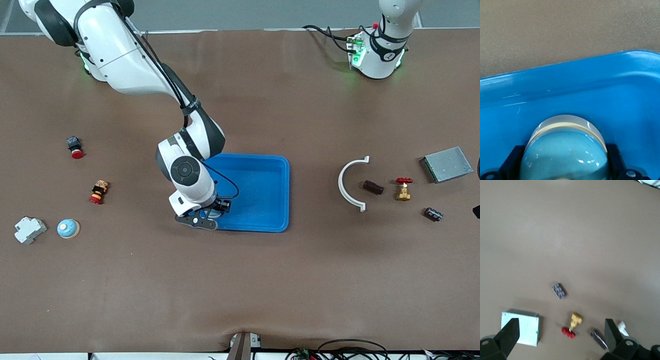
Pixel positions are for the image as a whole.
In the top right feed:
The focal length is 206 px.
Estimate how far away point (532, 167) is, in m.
0.12
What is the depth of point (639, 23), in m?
0.14
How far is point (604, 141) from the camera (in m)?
0.14
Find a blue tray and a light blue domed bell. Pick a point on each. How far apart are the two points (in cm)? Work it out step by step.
Blue tray: pixel (658, 109), depth ~ 13.5 cm
Light blue domed bell: pixel (565, 162), depth ~ 11.7 cm
Offset in the image plane ~ 6.6 cm
Depth offset = 13.5 - 11.7 = 1.8 cm
Straight-line distance = sqrt(offset in the image plane**2 + depth offset**2) = sqrt(6.6**2 + 1.8**2) = 6.8 cm
